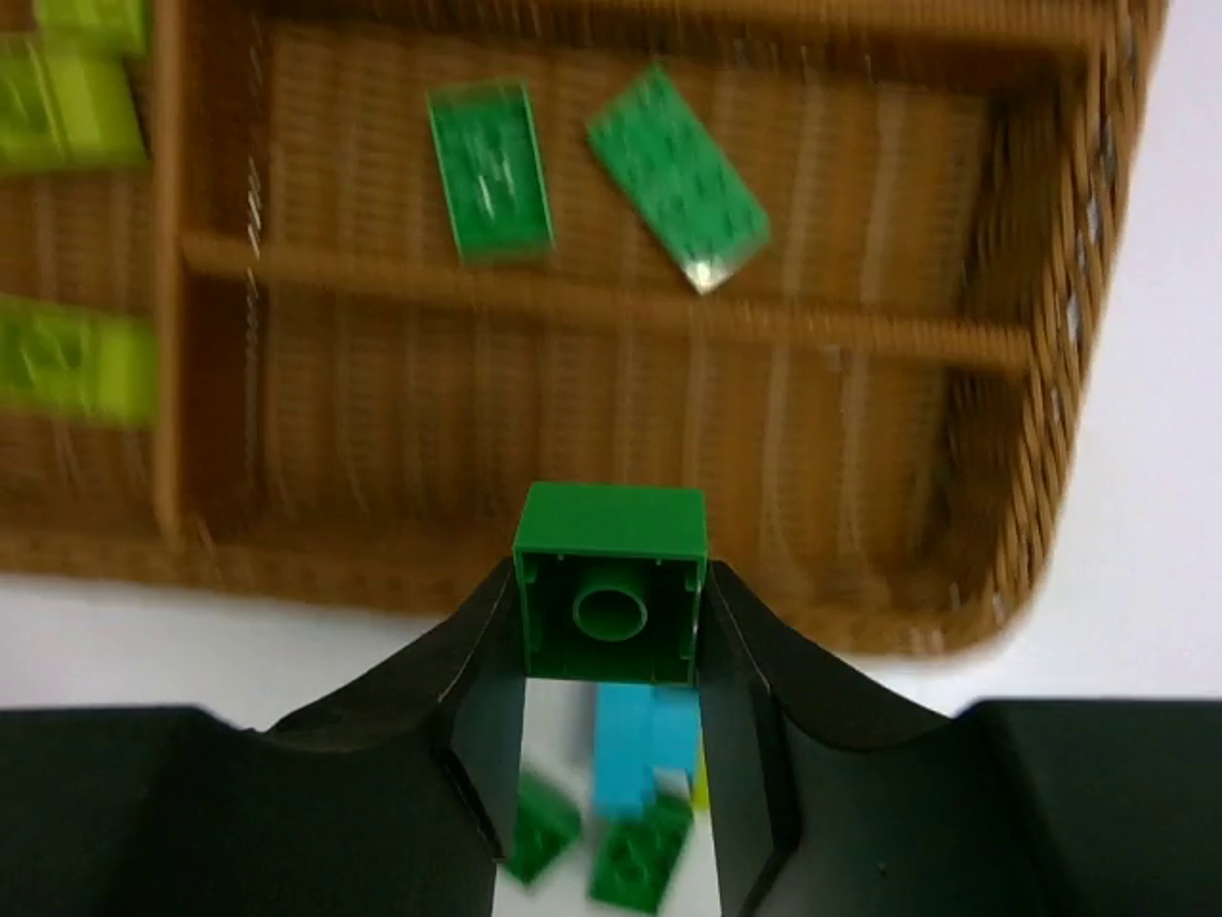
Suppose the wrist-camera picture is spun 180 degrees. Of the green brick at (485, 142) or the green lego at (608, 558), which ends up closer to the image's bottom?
the green brick
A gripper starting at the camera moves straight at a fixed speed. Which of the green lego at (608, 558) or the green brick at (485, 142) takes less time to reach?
the green lego
